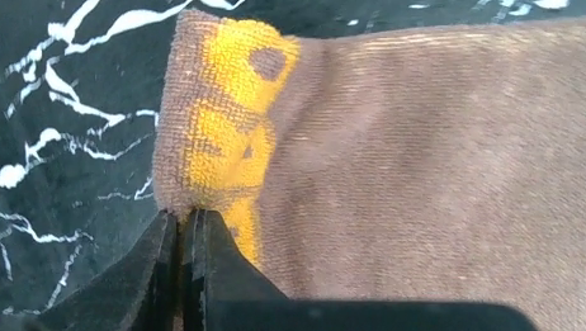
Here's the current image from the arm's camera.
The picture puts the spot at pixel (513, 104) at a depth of 0.17 m.
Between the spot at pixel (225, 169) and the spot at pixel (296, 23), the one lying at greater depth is the spot at pixel (296, 23).
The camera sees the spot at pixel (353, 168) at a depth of 0.18 m.
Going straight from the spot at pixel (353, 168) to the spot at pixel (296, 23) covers 0.06 m.
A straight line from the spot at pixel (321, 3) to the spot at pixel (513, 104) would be 0.07 m long.
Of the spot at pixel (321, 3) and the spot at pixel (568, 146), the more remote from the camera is the spot at pixel (321, 3).
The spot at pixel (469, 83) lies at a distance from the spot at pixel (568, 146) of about 0.03 m.
